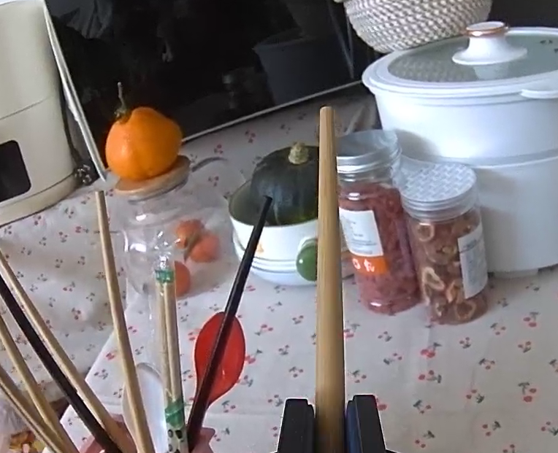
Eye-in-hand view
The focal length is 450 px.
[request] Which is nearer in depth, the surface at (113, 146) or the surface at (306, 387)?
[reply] the surface at (306, 387)
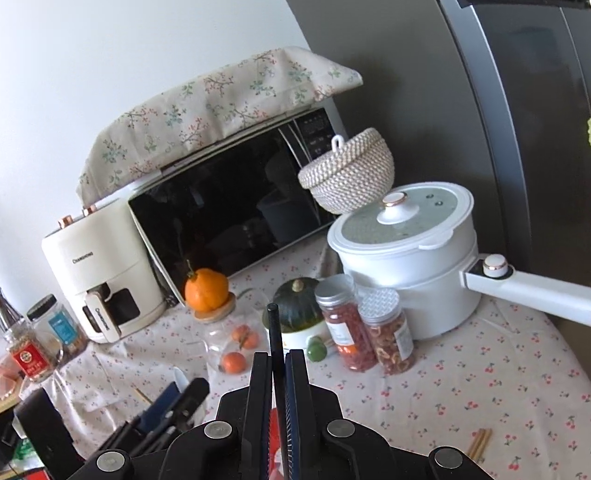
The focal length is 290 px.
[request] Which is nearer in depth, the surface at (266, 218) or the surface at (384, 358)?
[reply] the surface at (384, 358)
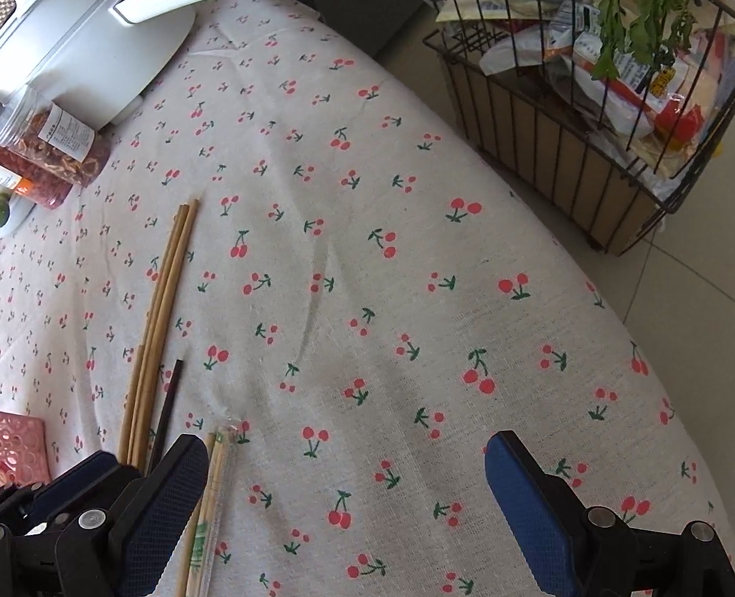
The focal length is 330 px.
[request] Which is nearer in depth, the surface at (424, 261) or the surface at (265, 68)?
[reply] the surface at (424, 261)
